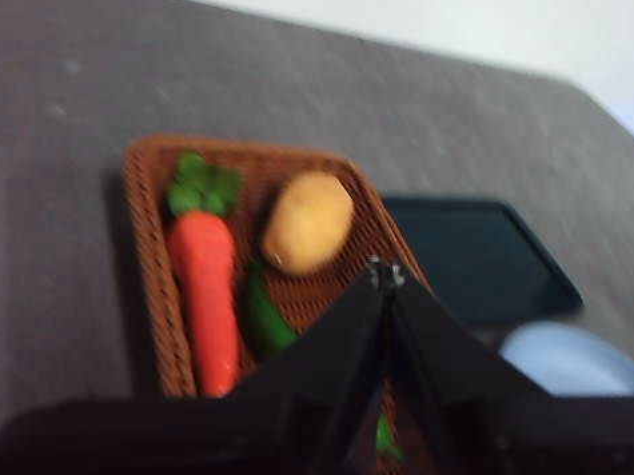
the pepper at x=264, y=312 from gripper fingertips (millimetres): 280
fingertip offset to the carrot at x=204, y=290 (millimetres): left 113, then down 138, then forward 211
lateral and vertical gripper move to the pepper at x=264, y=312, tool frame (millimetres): left 78, then down 159
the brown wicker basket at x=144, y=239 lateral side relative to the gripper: left
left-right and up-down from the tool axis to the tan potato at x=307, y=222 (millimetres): left 56, then down 122
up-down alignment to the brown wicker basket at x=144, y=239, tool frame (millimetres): down 101
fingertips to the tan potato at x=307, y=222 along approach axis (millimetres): 273
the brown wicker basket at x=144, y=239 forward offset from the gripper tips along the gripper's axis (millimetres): 208
